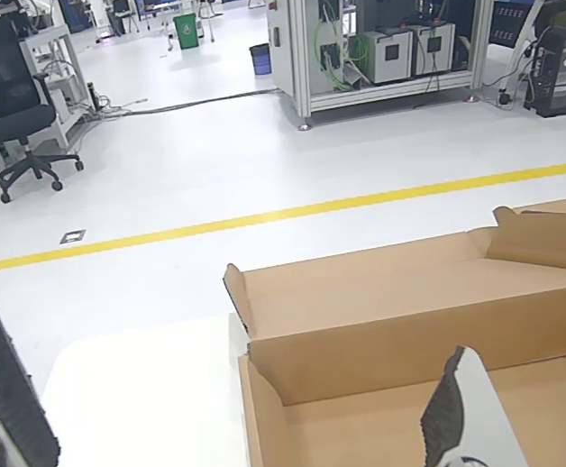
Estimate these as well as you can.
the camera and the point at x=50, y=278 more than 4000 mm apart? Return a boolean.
False
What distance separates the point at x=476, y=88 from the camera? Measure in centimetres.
323.6 cm
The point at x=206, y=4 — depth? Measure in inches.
255.2 in
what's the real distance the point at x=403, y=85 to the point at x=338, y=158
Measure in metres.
0.844 m
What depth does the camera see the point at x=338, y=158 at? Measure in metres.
2.620 m
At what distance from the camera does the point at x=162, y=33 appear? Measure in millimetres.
6321 mm
